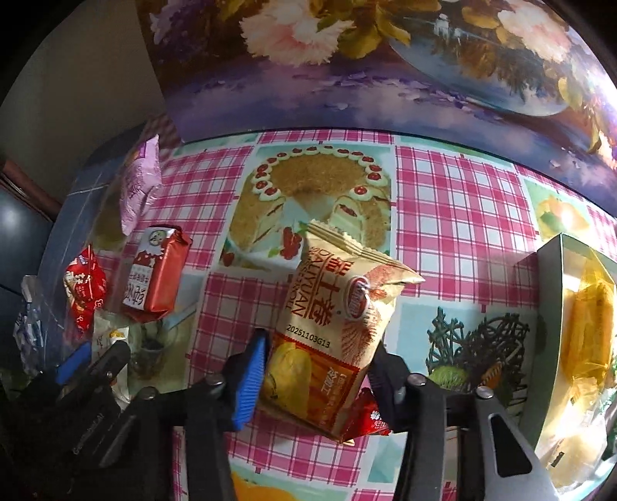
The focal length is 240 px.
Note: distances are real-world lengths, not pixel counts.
**Question:** Any idea how far the spot at (505, 331) is from the spot at (116, 202)?
**Answer:** 16.2 inches.

**Question:** Estimate the distance from the camera to the spot at (116, 202).
**Answer:** 8.6 inches.

**Question:** Depth reading at the spot at (325, 166)?
**Answer:** 6.6 inches.

**Question:** Straight-line distance, the spot at (442, 326) to the spot at (362, 290)?
**Answer:** 2.5 inches.

